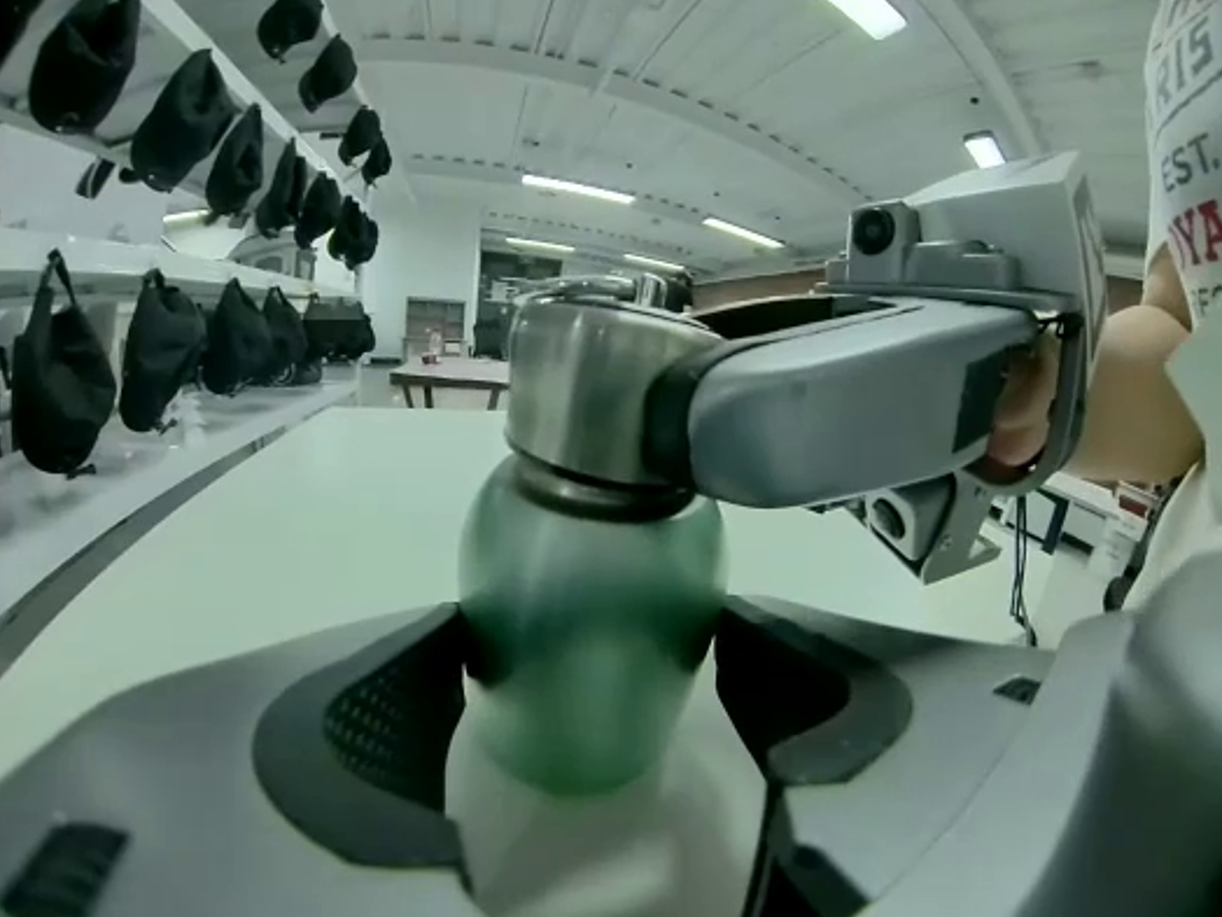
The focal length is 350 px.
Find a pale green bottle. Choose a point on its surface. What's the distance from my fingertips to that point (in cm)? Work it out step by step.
Where the fingertips would meet: pixel (610, 593), depth ≈ 11.0 cm
Pale green bottle: pixel (591, 645), depth ≈ 7.7 cm
Ahead = object depth − fingertip depth = 7.7 − 11.0 = -3.3 cm
Right of the fingertips ≈ -0.7 cm
Down from the fingertips ≈ -0.2 cm
Straight-line distance = √(ahead² + right² + down²) = √((-3.3)² + (-0.7)² + (-0.2)²) = 3.4 cm
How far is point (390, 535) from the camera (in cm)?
21.3
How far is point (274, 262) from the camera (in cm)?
103.1
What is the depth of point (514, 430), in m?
0.08
